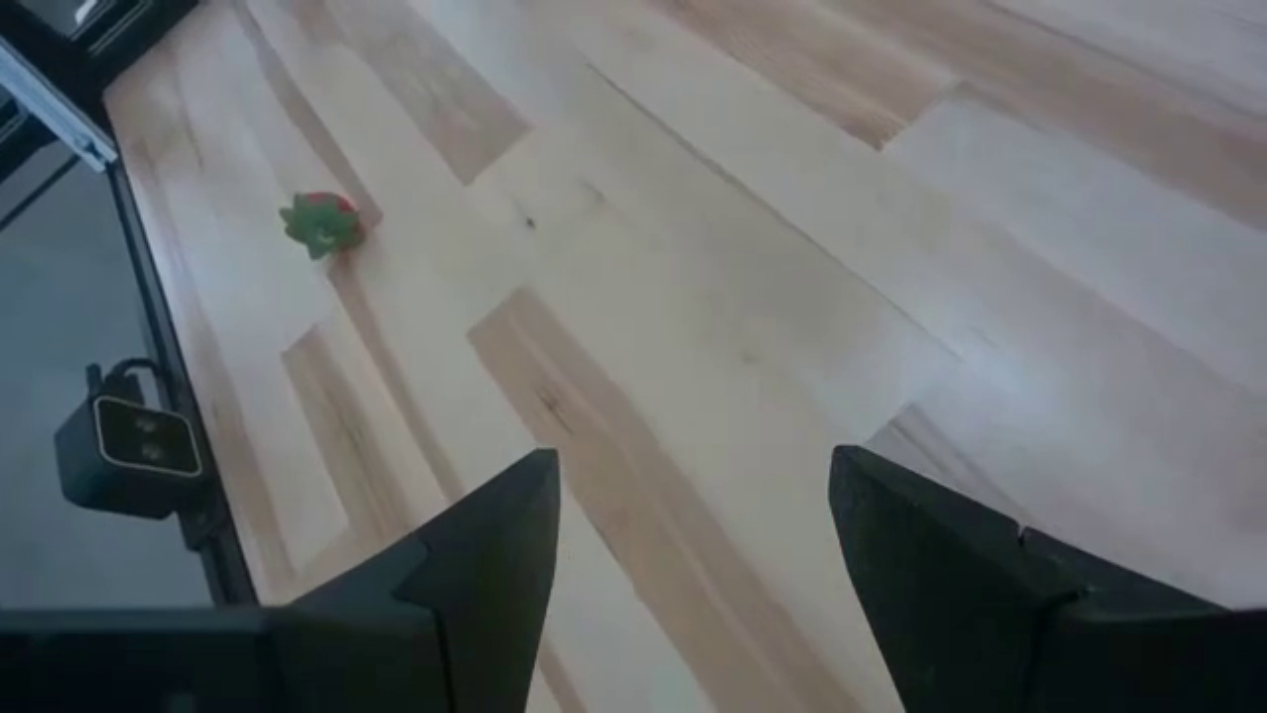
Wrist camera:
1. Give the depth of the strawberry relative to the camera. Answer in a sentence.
Seen from the camera, the strawberry lies at a depth of 326 mm.
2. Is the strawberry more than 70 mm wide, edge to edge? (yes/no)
No
